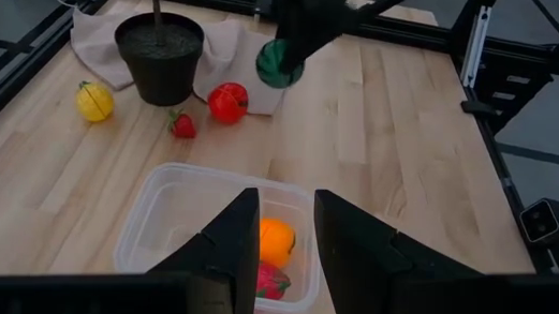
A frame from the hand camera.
Give a pixel on a green striped toy watermelon, and its distance along the optical axis in mm. (279, 65), 420 mm
Give the pixel coordinates of a strawberry. (184, 123)
Order the dark pot and the spot at pixel (262, 93) by distance to the camera: which is closest? the dark pot
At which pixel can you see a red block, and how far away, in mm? red block not visible
